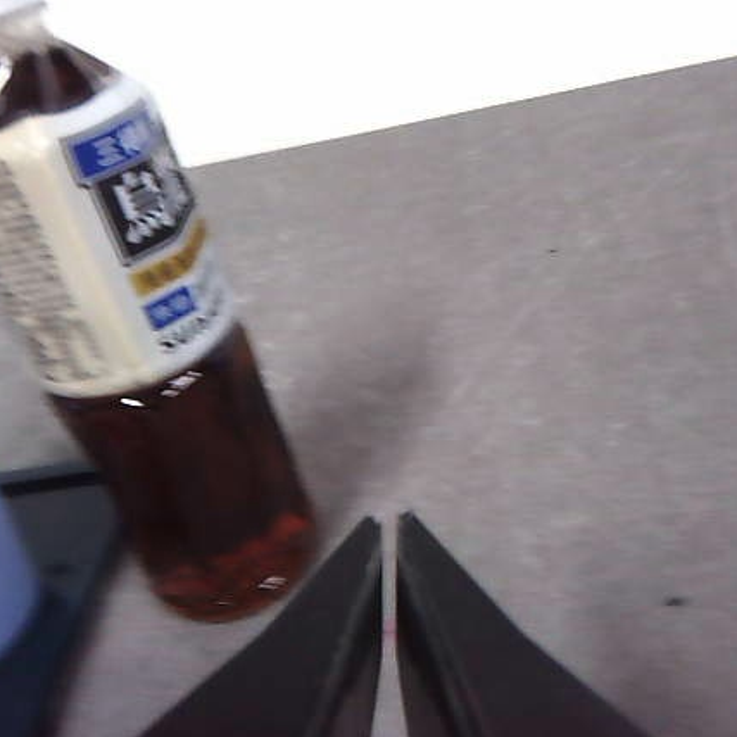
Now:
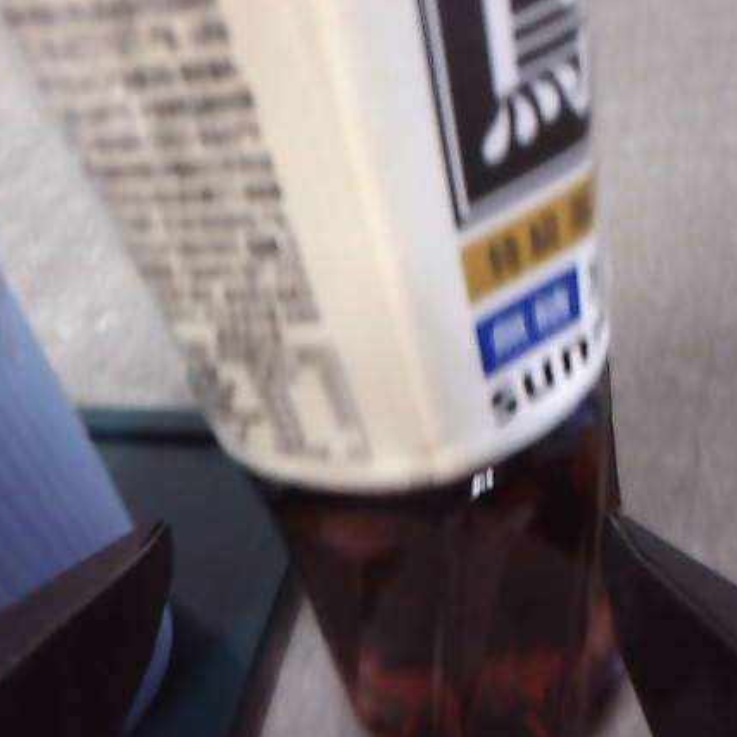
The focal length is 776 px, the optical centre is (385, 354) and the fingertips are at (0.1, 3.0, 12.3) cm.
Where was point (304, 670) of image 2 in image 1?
[126, 590]
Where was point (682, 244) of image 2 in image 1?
[379, 326]
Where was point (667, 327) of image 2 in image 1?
[364, 373]
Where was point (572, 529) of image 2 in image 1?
[234, 424]
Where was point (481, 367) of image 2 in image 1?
[152, 327]
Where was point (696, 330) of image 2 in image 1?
[380, 372]
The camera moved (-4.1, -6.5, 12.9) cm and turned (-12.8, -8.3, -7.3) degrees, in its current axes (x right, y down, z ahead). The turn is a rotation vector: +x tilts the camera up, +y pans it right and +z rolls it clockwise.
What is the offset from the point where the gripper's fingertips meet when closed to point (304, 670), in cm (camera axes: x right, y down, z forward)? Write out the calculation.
In image 1: (126, 590)
Lens distortion: small
With the camera's turn undone = (126, 590) rotated by (12.8, 8.3, 7.3) degrees = (238, 380)
Disparity in y = 380 - 670 = -290 px
Pixels from centre = 380 - 354 = 26 px
Depth = (focal length * move down - pixels from centre * move ahead) / disparity = (776 * (-6.5) - 26 * 12.9) / (-290) = (-5044 - 335.4) / (-290) = -5379.4 / (-290) = 18.5 cm
Right of the camera = (x - centre x) * depth / focal length = (304 - 385) * 18.5 / 776 = -1.9 cm
Down from the camera = (y - centre y) * depth / focal length = (670 - 354) * 18.5 / 776 = 7.5 cm
Offset = (right, down, depth) - fingertips = (-1.9, 7.5, 18.5) - (0.1, 3.0, 12.3) = (-2.0, 4.5, 6.2) cm
Would the fingertips close on that exact spot? no
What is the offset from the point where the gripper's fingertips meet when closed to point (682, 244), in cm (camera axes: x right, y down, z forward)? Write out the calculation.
In image 1: (379, 326)
Lens distortion: small
With the camera's turn undone = (379, 326) rotated by (12.8, 8.3, 7.3) degrees = (509, 154)
Disparity in x = 509 - 682 = -173 px
Pixels from centre = 509 - 385 = 124 px
Depth = (focal length * move right - pixels from centre * move ahead) / disparity = (776 * (-4.1) - 124 * 12.9) / (-173) = (-3181.6 - 1599.6) / (-173) = -4781.2 / (-173) = 27.6 cm
Right of the camera = (x - centre x) * depth / focal length = (682 - 385) * 27.6 / 776 = 10.6 cm
Down from the camera = (y - centre y) * depth / focal length = (244 - 354) * 27.6 / 776 = -3.9 cm
Offset = (right, down, depth) - fingertips = (10.6, -3.9, 27.6) - (0.1, 3.0, 12.3) = (10.5, -6.9, 15.3) cm
Would the fingertips close on that exact spot? no
